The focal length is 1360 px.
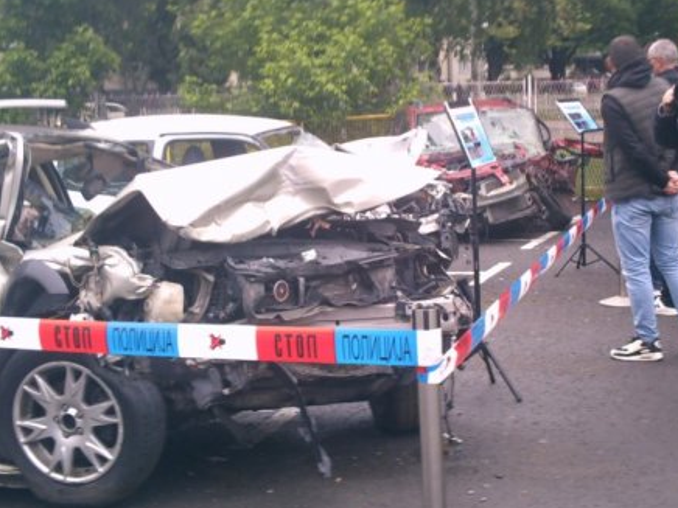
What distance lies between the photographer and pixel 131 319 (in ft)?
20.2

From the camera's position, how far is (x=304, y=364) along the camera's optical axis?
20.0 ft

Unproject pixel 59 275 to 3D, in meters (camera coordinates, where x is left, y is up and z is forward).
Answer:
(1.26, -0.10, 6.21)

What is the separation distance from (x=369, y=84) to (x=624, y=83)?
11060 mm

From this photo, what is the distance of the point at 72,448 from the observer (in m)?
6.02

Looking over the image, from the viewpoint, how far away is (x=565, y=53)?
4796cm

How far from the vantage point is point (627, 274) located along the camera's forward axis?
8.53 m

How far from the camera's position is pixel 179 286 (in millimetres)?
6121

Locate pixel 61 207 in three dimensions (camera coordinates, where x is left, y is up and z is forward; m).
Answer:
(1.55, 0.26, 7.63)

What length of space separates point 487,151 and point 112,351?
382cm

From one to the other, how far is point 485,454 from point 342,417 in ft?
3.54

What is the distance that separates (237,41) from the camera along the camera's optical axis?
67.5 feet

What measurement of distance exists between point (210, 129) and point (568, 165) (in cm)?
659

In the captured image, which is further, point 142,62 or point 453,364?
point 142,62

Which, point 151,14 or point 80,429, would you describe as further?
point 151,14

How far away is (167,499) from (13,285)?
1.21 meters

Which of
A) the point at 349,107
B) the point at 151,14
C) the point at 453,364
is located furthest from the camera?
the point at 151,14

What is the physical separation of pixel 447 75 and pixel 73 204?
104 feet

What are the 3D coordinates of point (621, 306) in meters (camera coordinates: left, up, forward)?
(-2.25, -0.42, 10.86)

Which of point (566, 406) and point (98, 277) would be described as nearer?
point (98, 277)

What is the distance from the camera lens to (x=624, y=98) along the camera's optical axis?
8.34 metres

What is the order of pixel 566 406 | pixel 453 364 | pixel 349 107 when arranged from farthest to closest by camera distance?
pixel 349 107 → pixel 566 406 → pixel 453 364

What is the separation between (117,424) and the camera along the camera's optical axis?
597 centimetres
